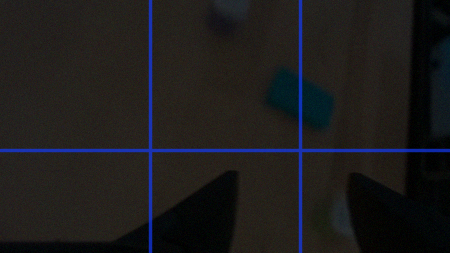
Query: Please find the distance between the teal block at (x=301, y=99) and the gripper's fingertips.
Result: Around 18.1 cm
